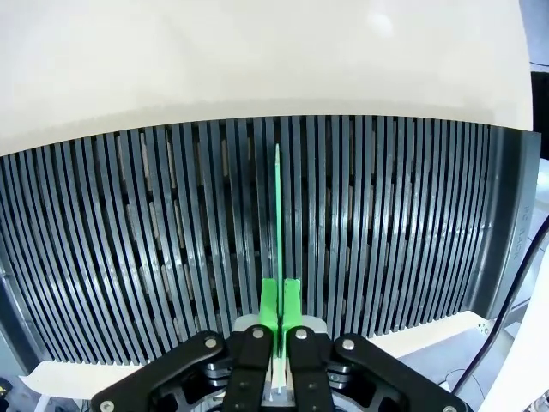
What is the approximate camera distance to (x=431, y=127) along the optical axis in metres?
0.191

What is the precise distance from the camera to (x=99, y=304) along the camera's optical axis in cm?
19.2

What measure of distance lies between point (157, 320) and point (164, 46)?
0.609 feet

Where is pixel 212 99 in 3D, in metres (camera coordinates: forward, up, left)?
(0.180, 0.072, 0.039)

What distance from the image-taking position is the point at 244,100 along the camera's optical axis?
0.602 feet

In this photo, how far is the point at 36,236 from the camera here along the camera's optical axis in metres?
0.164

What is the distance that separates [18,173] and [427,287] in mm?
322

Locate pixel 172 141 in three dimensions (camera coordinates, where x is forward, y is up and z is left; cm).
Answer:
(16.6, 4.2, 5.8)

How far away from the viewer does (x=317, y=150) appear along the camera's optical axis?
18.0 cm

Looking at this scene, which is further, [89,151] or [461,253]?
[461,253]

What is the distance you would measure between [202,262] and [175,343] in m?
0.074

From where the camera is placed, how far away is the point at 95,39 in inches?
6.03

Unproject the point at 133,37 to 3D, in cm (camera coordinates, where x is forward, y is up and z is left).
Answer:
(15.8, 11.3, 9.0)

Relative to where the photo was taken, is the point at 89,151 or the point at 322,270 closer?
the point at 89,151

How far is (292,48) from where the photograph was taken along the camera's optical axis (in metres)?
0.177

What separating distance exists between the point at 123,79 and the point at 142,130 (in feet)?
0.137

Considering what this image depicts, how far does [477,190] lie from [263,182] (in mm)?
175

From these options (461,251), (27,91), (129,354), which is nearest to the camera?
(27,91)

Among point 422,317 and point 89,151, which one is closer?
point 89,151

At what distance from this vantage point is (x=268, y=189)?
184 mm

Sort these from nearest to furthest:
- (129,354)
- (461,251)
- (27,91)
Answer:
(27,91) → (129,354) → (461,251)

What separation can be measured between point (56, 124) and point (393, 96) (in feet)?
0.777

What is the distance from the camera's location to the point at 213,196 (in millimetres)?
179
